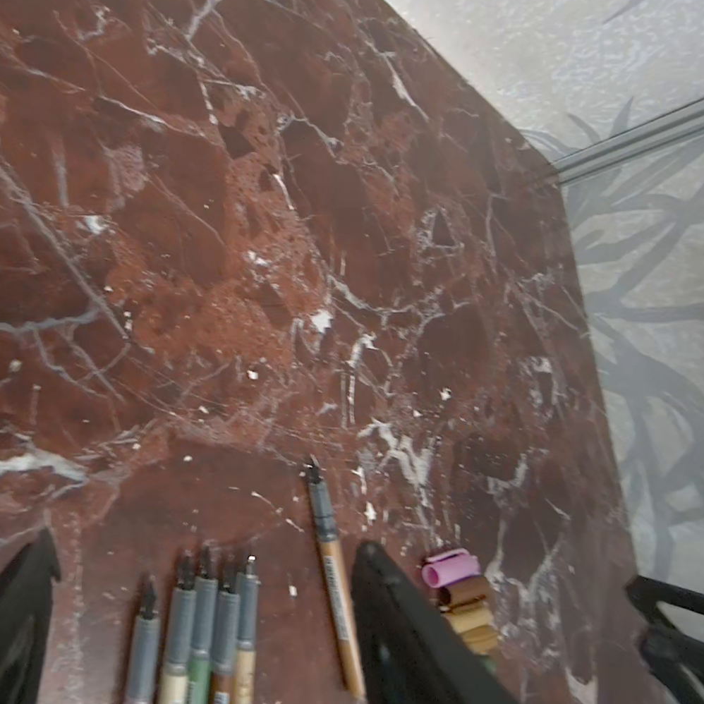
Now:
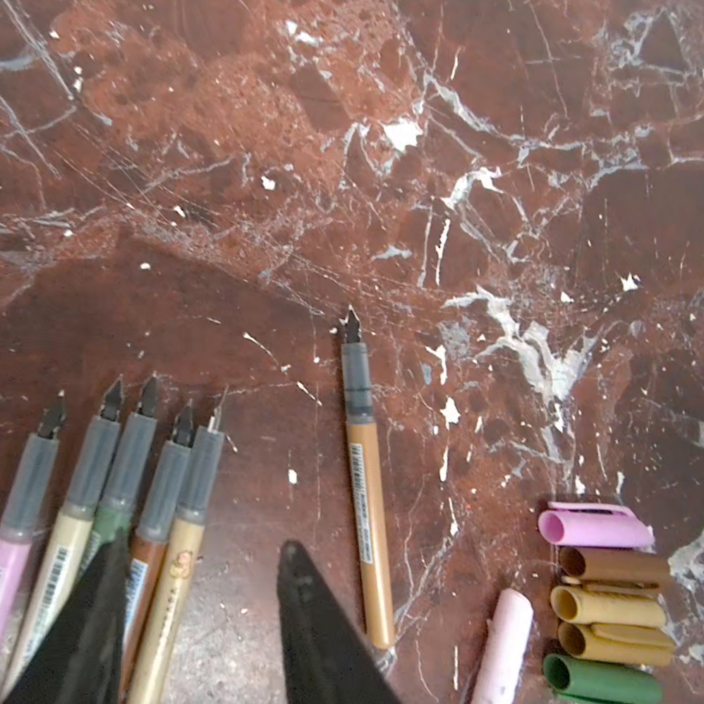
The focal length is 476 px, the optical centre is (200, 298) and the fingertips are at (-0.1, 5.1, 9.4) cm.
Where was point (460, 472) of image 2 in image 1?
[381, 553]
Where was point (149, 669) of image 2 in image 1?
out of view
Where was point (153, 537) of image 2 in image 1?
[225, 670]
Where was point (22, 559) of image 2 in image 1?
out of view
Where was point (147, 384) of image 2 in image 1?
[203, 552]
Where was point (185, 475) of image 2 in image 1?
[237, 617]
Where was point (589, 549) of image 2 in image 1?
[452, 584]
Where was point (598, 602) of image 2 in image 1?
[460, 619]
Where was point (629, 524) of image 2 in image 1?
[467, 559]
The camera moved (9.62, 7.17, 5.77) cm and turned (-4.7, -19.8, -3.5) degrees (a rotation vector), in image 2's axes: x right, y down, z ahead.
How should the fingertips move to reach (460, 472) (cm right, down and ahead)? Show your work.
Match in image 1: (381, 553)
Lens distortion: small
With the camera's turn undone = (381, 553) rotated by (4.7, 19.8, 3.5) degrees = (573, 570)
Shift in x = 573 − 460 = 113 px
Pixels from centre = 573 − 200 = 373 px
Depth = (focal length × move right − pixels from centre × move ahead) ÷ shift = (476 × 9.62 − 373 × 5.77) ÷ 113 = (4579.12 − 2152.21) ÷ 113 = 2426.91 ÷ 113 = 21.5 cm
Right of the camera ≈ 11.8 cm
Down from the camera ≈ 7.4 cm
From the fingertips = (right, down, depth) − fingertips = (11.8, 7.4, 21.5) − (-0.1, 5.1, 9.4) = (11.9, 2.3, 12.1) cm
Between the fingers? no
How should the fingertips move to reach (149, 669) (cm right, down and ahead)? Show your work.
Match in image 1: out of view, so can't triangulate
Estimated depth ≈ 15.7 cm
Right of the camera ≈ -1.7 cm
Down from the camera ≈ 11.5 cm
From the fingertips = (right, down, depth) − fingertips = (-1.7, 11.5, 15.7) − (-0.1, 5.1, 9.4) = (-1.6, 6.4, 6.3) cm
Between the fingers? no
